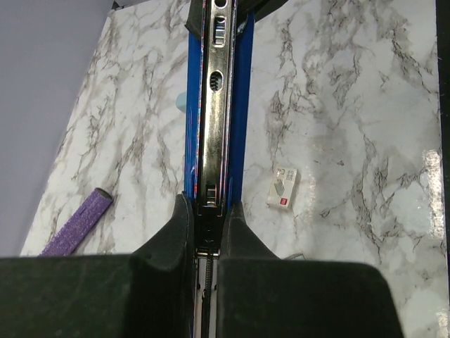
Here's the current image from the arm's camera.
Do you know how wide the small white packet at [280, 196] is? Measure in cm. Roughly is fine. Width-wise, the small white packet at [280, 196] comes in at 3 centimetres.
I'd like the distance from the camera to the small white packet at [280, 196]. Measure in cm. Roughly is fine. The distance from the camera to the small white packet at [280, 196] is 36 centimetres.
